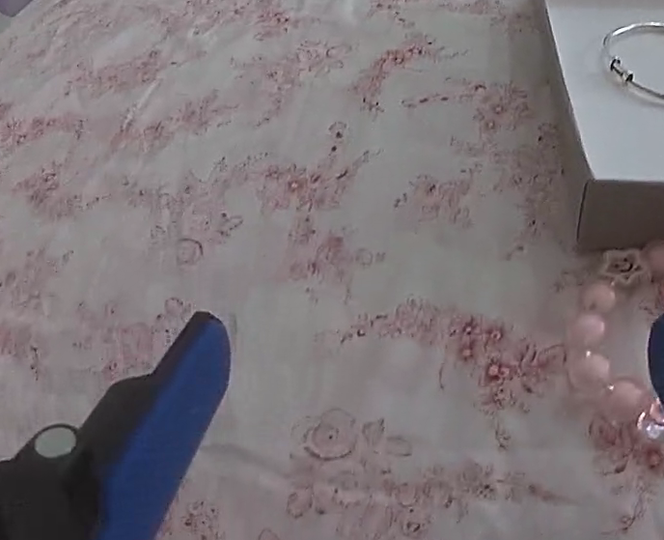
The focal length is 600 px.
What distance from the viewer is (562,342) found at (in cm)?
17.7

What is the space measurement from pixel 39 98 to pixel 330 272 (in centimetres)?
24.0

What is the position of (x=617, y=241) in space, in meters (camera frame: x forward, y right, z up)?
(0.187, 0.097, 0.008)

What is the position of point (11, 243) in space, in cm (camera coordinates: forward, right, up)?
(25.3, -15.3, 0.6)

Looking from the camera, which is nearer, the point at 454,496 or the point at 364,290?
the point at 454,496

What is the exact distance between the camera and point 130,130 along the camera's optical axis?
11.41 inches

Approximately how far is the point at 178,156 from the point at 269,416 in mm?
141

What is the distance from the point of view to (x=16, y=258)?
0.807ft

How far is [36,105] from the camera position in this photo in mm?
323

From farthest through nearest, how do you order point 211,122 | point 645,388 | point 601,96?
point 211,122, point 601,96, point 645,388

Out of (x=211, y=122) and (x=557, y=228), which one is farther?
(x=211, y=122)

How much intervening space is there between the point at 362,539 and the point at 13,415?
134 mm

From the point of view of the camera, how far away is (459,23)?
0.992 feet

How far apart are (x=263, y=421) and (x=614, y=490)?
0.105 metres

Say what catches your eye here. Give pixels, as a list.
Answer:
- thin silver bangle [620,71]
- pink bead bracelet [583,365]

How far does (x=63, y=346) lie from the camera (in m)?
0.212

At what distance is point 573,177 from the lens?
0.195 m

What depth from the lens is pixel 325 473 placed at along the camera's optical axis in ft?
0.548
